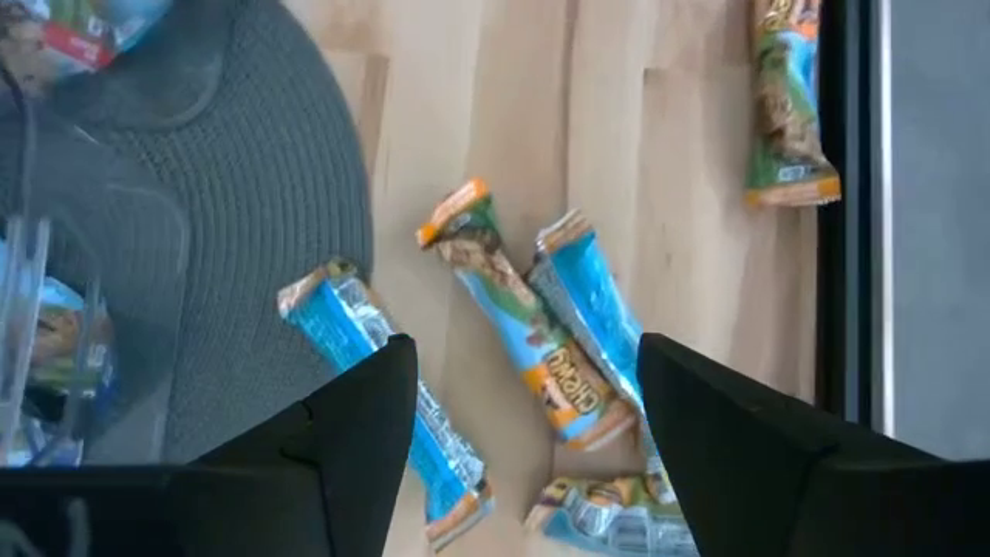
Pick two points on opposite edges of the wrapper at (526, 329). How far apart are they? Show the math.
True span ≈ 13.3 cm
Edges: (444, 201), (601, 444)
Apparent span = sqrt((601 - 444)^2 + (444 - 201)^2) = 289 px
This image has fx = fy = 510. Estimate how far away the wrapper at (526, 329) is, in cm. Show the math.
Depth = focal length * true span / apparent span = 510 * 13.3 / 289 = 23.5 cm
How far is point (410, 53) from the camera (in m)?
0.256
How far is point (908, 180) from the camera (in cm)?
26.0
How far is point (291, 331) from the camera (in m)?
0.233
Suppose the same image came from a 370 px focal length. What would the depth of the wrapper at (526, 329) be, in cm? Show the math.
Depth = focal length * true span / apparent span = 370 * 13.3 / 289 = 17.0 cm
